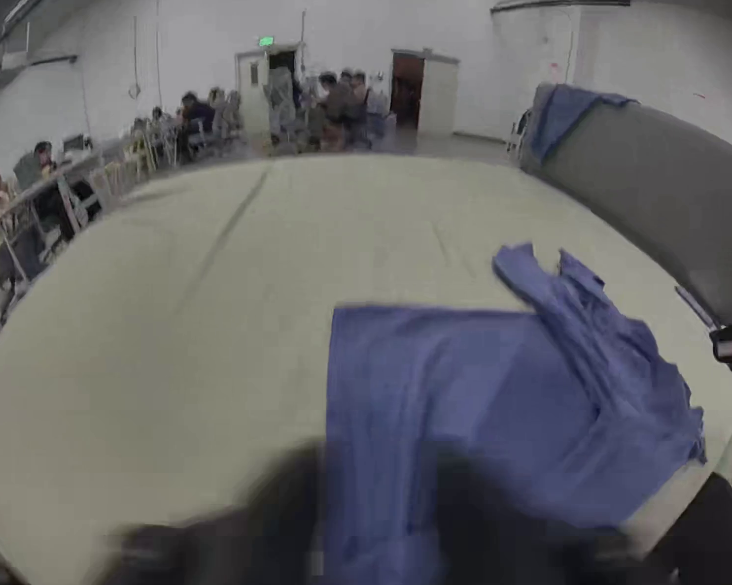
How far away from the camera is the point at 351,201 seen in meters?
0.69

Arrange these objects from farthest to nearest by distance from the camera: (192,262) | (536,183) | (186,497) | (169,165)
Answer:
(169,165)
(536,183)
(192,262)
(186,497)

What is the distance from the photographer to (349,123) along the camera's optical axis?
3703 mm

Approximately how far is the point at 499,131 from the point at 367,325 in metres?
8.49

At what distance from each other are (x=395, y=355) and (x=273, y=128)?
12.706ft

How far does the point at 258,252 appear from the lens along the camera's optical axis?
1.621 ft

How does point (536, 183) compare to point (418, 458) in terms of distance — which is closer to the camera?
point (418, 458)

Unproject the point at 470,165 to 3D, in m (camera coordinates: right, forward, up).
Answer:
(0.484, 1.185, 0.609)

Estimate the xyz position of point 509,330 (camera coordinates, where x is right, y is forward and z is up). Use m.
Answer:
(0.196, 0.347, -0.049)

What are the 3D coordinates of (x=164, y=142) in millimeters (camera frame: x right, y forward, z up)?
(-3368, 3528, 2598)

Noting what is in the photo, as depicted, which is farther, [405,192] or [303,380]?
[405,192]

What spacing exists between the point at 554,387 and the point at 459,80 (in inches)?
309.64

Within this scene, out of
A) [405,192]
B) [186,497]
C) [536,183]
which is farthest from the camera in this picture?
[536,183]

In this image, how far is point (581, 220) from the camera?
0.76 metres

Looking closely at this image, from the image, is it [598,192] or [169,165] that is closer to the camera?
[598,192]

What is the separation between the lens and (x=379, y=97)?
5387mm

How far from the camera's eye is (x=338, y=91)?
127.97 inches

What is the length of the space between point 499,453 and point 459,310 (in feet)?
0.67

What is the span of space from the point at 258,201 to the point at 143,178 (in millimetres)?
4628

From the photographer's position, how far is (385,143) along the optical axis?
4.55 m

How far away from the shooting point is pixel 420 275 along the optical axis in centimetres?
44.8

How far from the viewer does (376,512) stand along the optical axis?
0.18 meters

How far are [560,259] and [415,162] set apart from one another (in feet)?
2.65
